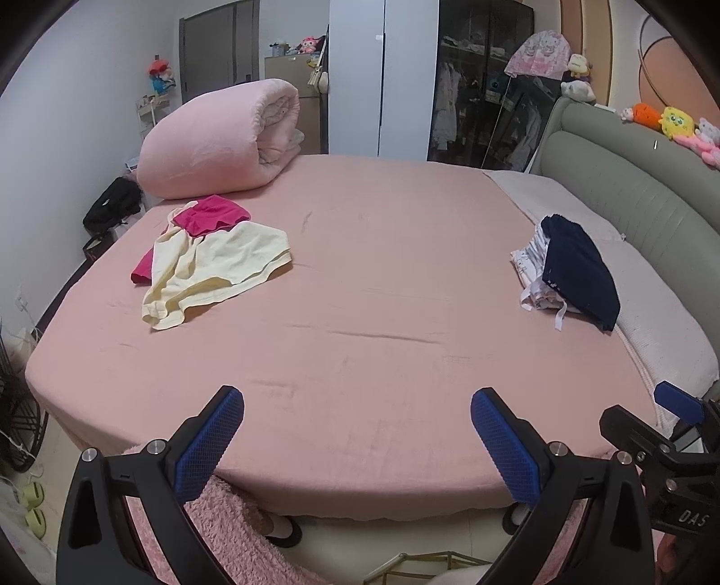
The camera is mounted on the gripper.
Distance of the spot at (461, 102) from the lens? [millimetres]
1610

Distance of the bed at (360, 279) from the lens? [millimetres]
558

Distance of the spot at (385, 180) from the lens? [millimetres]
1006

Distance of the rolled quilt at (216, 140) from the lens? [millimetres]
705

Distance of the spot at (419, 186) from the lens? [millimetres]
971

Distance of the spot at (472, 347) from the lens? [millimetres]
439

